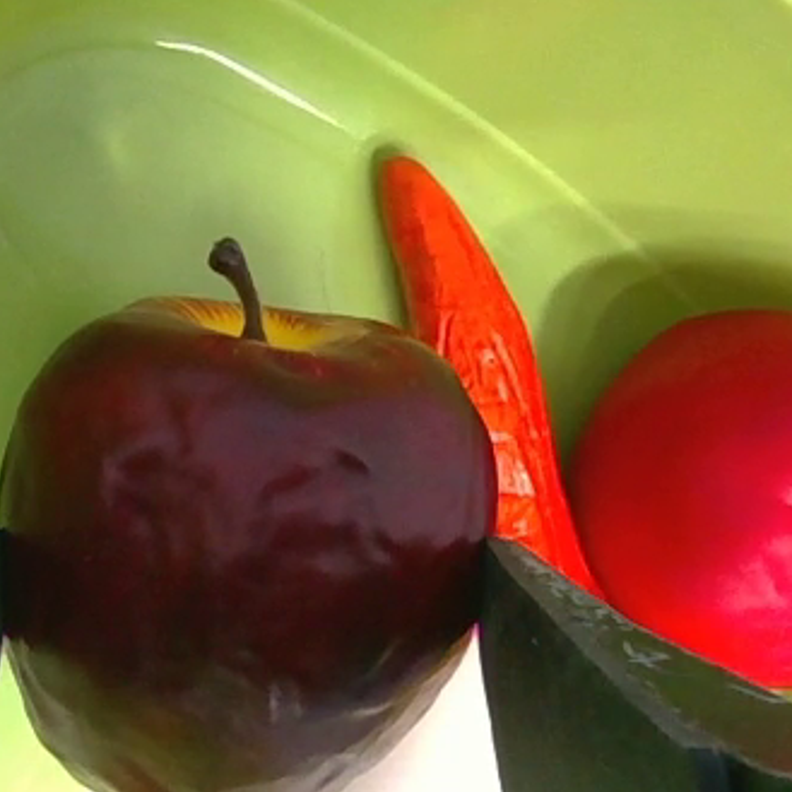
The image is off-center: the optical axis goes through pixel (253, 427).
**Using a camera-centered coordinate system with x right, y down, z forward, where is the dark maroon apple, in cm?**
(0.0, 0.4, 12.1)

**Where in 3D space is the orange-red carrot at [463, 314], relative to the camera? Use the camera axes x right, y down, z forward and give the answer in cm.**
(3.9, -2.1, 19.4)

